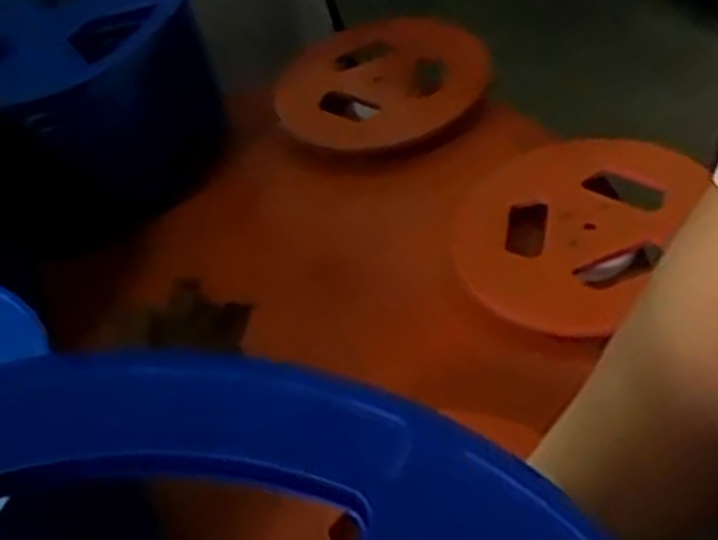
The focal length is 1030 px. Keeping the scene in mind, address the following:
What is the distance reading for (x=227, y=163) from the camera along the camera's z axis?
121.4cm

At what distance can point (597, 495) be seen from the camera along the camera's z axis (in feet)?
1.071

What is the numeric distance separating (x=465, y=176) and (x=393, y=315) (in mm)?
173

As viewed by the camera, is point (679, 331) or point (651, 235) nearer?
point (679, 331)

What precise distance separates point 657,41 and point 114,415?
82.58 inches

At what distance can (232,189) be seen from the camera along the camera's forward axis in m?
1.152

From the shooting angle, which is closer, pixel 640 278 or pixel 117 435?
pixel 117 435

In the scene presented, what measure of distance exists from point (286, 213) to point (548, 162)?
287 mm

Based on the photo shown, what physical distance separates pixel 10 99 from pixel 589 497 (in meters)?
0.857

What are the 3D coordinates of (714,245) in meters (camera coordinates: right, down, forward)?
(0.125, -0.009, 0.361)

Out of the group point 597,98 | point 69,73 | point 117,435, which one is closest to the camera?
point 117,435

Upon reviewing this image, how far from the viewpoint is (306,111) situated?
1.209 metres

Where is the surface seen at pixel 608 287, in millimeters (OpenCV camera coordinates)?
(231, 16, 954)

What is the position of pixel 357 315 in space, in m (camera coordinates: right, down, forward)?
(-0.001, 0.046, 1.054)

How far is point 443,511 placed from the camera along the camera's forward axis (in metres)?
0.279

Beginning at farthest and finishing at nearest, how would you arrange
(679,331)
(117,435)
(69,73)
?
1. (69,73)
2. (679,331)
3. (117,435)

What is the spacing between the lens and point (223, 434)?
0.935ft

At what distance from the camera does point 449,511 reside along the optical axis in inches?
10.99

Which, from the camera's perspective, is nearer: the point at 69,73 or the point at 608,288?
the point at 608,288

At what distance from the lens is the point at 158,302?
105.6 centimetres

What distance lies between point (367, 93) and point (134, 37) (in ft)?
0.916

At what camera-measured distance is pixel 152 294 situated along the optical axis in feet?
3.471

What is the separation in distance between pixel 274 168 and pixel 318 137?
0.210ft
